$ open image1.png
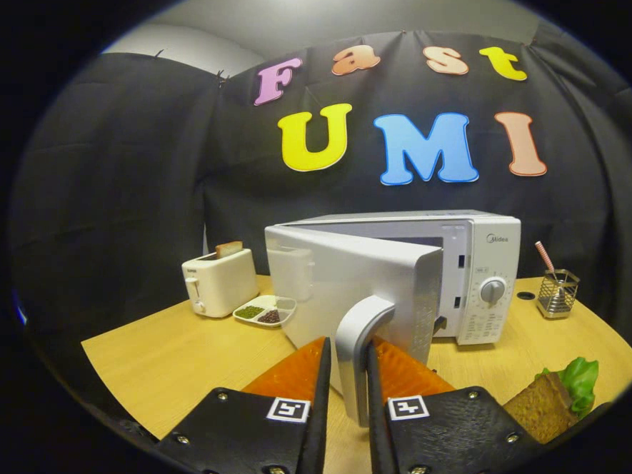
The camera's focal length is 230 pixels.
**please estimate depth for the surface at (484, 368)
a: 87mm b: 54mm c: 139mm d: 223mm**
d: 223mm

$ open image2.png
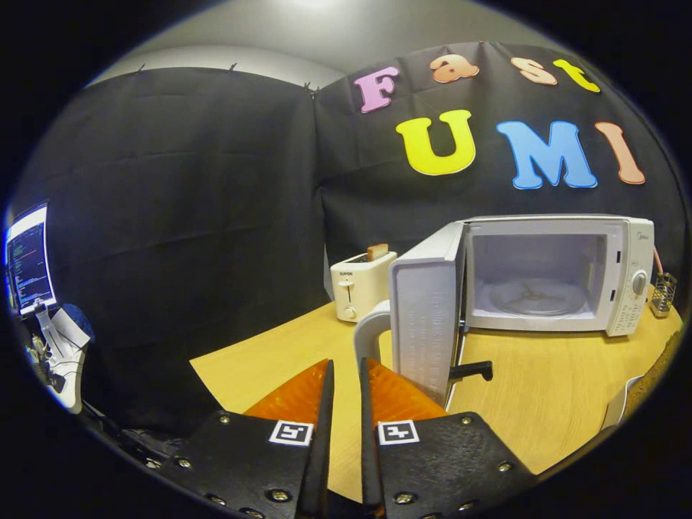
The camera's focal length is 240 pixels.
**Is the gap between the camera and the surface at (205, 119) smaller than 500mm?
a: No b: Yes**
a: No

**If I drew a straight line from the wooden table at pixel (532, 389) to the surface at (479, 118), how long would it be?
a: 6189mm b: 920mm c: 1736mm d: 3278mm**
b: 920mm

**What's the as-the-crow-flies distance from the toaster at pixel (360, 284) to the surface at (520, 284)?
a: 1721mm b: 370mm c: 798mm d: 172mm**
b: 370mm

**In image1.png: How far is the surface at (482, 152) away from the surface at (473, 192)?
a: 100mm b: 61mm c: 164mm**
c: 164mm

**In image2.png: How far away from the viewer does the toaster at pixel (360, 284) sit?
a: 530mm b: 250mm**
a: 530mm

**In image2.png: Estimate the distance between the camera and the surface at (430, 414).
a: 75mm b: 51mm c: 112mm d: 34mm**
a: 75mm

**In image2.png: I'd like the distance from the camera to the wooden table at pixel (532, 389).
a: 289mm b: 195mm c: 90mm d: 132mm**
b: 195mm

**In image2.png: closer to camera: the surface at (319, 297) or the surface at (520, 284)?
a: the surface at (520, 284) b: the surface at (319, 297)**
a: the surface at (520, 284)

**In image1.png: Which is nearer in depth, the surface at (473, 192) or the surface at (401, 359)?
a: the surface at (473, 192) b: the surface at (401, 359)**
b: the surface at (401, 359)

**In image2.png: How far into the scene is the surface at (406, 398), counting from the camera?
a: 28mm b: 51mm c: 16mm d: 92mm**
d: 92mm

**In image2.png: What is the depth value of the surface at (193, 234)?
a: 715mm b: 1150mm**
a: 715mm

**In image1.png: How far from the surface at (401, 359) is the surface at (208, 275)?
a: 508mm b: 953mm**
a: 508mm

